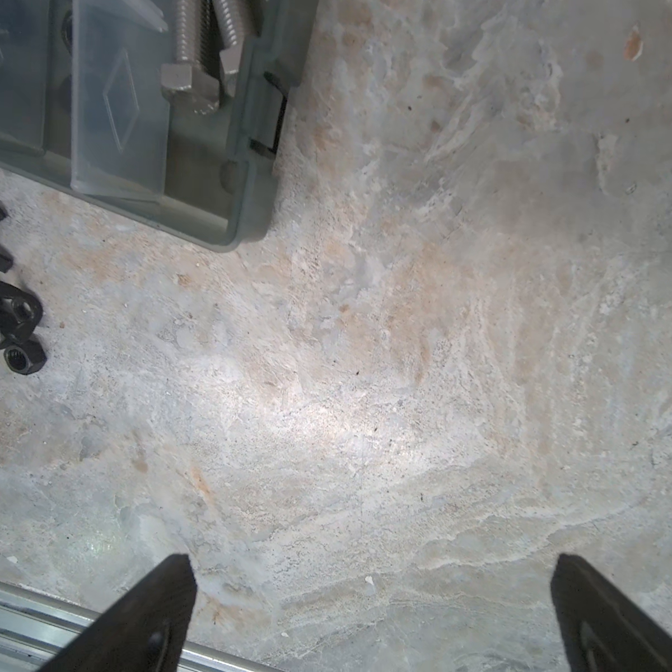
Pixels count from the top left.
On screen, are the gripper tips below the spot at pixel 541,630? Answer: No.
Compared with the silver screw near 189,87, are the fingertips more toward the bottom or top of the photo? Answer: The fingertips are closer to the bottom edge than the silver screw near 189,87.
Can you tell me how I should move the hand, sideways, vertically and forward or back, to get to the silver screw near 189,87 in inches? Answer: Should be 3.0 inches to the left, 4.5 inches up and 5.3 inches forward.
